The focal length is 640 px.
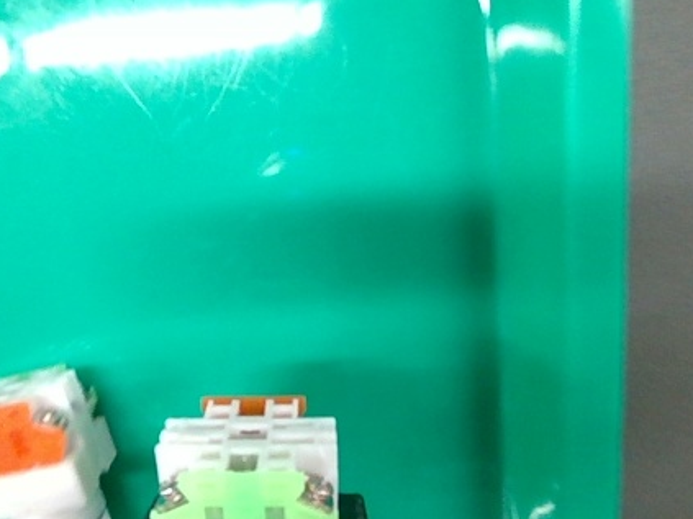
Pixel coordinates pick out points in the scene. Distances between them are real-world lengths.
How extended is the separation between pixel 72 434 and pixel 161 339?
3.8cm

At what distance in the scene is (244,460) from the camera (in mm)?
122

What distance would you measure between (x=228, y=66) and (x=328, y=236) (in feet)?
0.179

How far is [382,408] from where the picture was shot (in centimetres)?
19.8

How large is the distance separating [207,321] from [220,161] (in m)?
0.048

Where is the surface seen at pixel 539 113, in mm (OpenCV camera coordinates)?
(48, -36, 165)

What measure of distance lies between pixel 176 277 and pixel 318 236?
0.044 m

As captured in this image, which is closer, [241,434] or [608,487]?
[241,434]

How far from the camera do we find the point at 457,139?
7.23 inches

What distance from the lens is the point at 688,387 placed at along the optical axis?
0.668 ft

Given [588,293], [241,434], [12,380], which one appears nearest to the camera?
[241,434]

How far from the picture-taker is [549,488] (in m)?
0.183

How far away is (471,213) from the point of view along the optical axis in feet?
0.616

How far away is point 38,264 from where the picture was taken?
18.4 centimetres

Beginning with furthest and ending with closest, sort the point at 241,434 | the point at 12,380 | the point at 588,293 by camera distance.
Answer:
the point at 12,380 > the point at 588,293 > the point at 241,434

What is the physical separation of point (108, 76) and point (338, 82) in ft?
0.207

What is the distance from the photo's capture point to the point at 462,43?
179 millimetres

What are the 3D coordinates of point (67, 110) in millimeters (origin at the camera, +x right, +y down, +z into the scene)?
(-78, -42, 176)

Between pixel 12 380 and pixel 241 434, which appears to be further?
pixel 12 380

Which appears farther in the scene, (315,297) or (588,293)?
(315,297)

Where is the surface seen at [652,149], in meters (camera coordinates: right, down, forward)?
(0.086, -0.030, 0.189)

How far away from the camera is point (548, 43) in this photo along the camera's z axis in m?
0.159

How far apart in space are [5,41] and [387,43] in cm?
10.4
